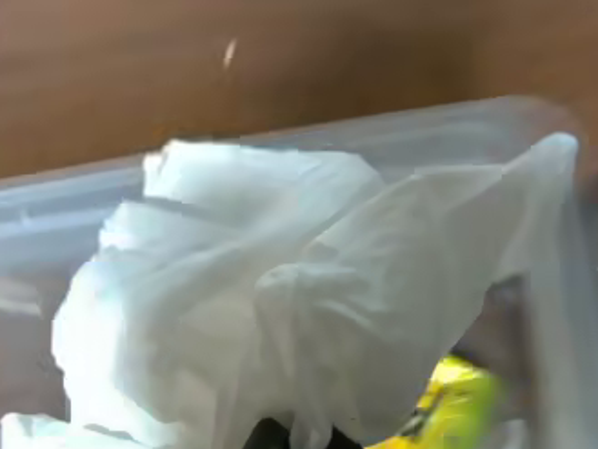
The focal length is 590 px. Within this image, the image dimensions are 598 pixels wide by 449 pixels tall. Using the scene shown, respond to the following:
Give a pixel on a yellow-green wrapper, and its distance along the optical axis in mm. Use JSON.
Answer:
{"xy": [437, 431], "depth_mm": 220}

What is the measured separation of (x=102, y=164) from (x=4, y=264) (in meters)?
0.073

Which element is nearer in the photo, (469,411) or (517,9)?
(469,411)

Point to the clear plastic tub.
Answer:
(575,295)

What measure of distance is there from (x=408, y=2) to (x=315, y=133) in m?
0.071

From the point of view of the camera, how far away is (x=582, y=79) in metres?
0.239

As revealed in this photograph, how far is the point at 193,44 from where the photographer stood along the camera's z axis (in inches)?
11.53

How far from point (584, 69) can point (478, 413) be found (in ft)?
0.472

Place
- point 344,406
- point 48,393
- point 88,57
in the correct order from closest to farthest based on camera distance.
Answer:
point 344,406 → point 48,393 → point 88,57

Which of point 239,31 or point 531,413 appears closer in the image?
point 531,413

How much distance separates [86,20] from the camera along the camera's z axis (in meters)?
0.314

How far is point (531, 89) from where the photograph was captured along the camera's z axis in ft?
0.799

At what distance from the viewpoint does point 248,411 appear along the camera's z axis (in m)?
0.101

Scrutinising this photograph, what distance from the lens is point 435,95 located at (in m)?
0.255

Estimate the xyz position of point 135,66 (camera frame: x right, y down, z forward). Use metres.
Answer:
(-0.083, -0.080, 0.300)

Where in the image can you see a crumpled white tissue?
(262, 277)

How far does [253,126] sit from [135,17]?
0.301 ft

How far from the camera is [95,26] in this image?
1.022ft

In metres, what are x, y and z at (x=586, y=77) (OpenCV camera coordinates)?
(0.116, -0.059, 0.239)

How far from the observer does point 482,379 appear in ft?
0.740
